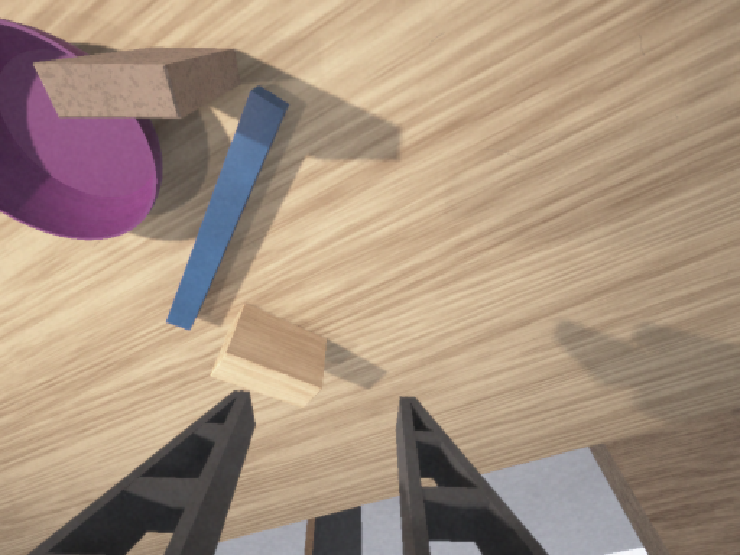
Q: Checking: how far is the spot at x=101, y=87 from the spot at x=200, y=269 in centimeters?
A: 13.7 centimetres
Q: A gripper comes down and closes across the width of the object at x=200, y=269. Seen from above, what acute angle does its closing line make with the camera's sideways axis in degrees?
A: 35 degrees
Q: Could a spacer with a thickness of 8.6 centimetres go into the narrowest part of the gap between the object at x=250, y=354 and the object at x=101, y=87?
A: yes
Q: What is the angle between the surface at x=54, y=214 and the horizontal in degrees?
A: 72 degrees
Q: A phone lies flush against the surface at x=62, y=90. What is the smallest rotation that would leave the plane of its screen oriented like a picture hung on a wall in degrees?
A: 90 degrees
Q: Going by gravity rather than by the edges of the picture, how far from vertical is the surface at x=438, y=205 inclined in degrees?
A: 90 degrees
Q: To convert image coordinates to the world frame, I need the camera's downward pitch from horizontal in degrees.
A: 53 degrees
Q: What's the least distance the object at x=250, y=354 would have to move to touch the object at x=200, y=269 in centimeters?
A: 2.6 centimetres
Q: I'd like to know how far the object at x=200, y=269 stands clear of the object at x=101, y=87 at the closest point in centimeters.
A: 0.8 centimetres
